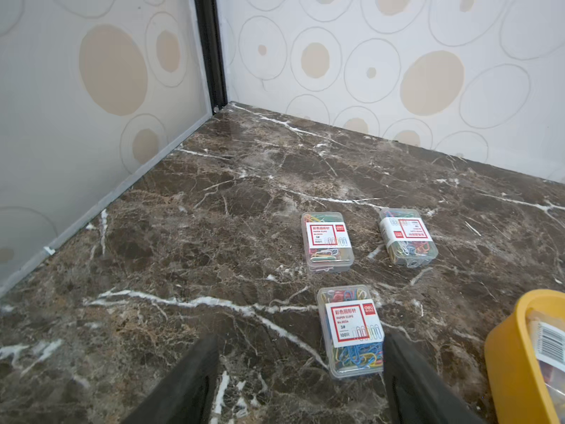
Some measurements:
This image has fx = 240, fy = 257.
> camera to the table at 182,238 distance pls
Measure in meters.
0.289 meters
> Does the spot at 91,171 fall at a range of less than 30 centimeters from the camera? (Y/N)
N
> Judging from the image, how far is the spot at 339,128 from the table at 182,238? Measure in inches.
14.3 inches
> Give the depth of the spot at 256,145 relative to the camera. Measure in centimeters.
42.9 centimeters
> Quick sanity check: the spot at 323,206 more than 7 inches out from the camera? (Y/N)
Y
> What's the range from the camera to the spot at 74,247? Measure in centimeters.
27.6 centimeters
